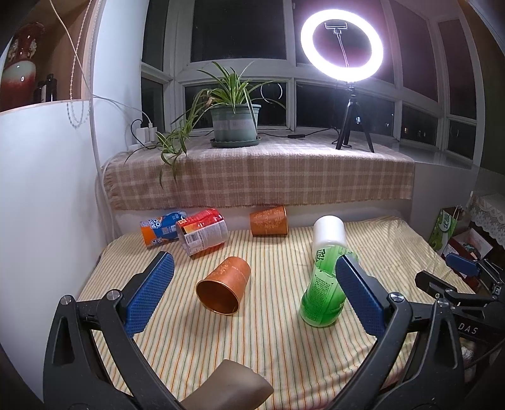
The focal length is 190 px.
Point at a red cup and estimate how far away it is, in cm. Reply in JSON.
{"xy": [202, 232], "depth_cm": 38.6}
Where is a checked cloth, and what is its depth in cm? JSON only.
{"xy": [259, 173], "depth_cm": 45.5}
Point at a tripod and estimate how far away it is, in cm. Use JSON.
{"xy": [342, 52], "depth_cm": 41.9}
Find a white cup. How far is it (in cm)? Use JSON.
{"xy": [329, 233], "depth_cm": 35.6}
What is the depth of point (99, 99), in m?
0.371
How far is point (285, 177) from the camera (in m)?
0.460
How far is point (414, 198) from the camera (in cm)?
52.2
